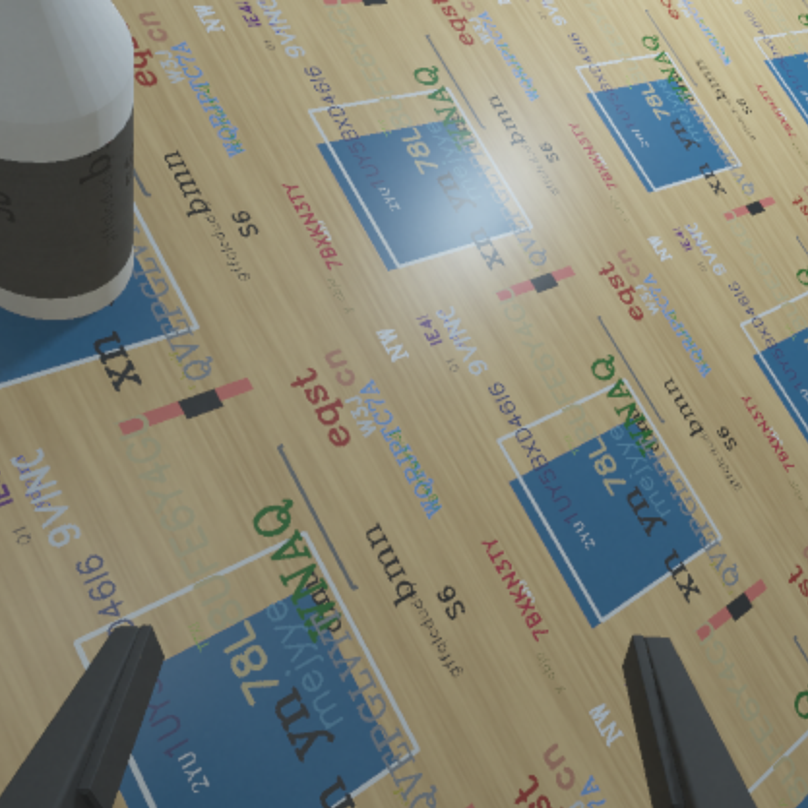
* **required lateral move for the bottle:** left
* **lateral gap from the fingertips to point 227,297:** left 81 mm
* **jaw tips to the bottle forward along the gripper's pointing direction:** 124 mm
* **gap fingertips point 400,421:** 194 mm
